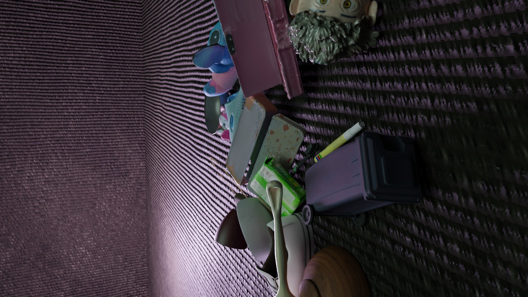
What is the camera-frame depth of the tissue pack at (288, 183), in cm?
74.7
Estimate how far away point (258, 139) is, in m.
0.826
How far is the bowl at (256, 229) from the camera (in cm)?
80.0
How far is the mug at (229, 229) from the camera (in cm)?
98.3
